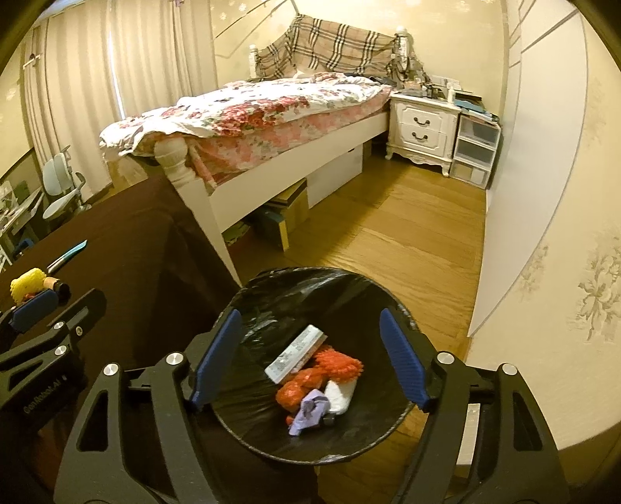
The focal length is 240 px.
Operator: how far between the spot at pixel x=221, y=352 and the spot at pixel x=145, y=187
A) 29.4 inches
B) 16.1 inches
Robot: B
Operator: Distance from camera to the spot at pixel x=371, y=49 minus distance to the spot at pixel x=462, y=116: what is it?
A) 3.1 inches
B) 9.5 inches
C) 5.5 inches
Robot: B
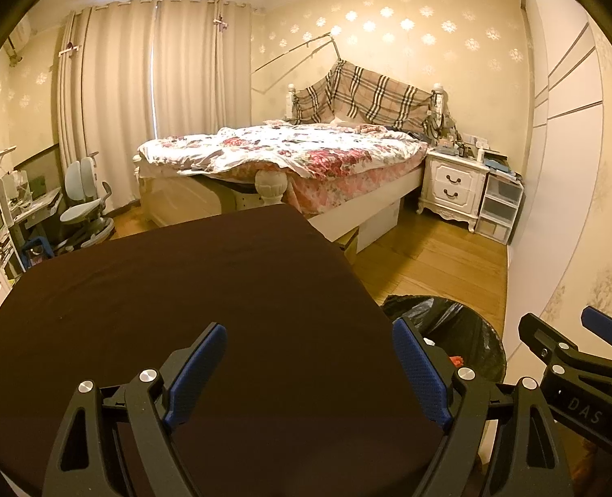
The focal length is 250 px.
Operator: how far between the spot at pixel x=259, y=321 and the spot at pixel x=254, y=60
A) 149.0 inches
B) 74.0 inches
Robot: A
Operator: Distance from camera to the spot at pixel x=442, y=303 minus distance to the spot at pixel x=293, y=348: what is it?
A) 8.5 inches
B) 12.5 inches
Robot: A
